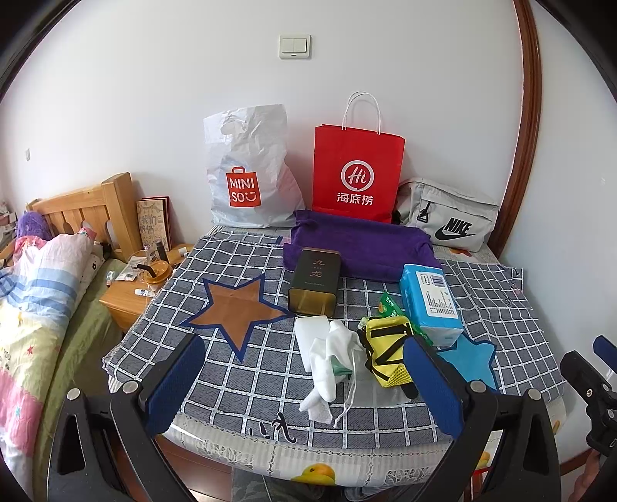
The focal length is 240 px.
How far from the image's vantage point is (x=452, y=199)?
1.836 feet

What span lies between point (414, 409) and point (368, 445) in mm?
90

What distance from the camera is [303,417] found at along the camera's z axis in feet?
0.868

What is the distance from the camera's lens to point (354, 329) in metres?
0.386

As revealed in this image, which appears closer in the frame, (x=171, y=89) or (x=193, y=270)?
(x=193, y=270)

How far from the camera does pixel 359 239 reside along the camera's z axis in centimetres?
60.5

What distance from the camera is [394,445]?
0.747 feet

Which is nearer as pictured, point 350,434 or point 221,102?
point 350,434

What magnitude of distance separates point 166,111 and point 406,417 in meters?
1.011

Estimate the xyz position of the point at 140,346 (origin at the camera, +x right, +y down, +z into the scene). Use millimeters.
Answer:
(-272, 129, 309)

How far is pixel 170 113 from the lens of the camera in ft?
1.904

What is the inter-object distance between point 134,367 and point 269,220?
46.0 cm

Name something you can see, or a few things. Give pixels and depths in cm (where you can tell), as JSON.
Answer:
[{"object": "blue tissue pack", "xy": [430, 303], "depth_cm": 35.9}, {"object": "drawstring", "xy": [328, 355], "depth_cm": 28.2}, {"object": "yellow mesh pouch", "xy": [386, 353]}, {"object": "dark tea tin", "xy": [314, 280], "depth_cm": 38.7}, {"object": "folded purple towel", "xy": [361, 249], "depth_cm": 57.0}]

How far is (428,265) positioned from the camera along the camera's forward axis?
51.3cm

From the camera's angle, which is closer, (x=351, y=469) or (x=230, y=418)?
(x=351, y=469)

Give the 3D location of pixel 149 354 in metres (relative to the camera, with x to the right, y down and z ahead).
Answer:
(-0.249, 0.138, 0.302)

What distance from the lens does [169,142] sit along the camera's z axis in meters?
0.645

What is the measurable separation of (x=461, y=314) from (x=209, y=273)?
0.538 m
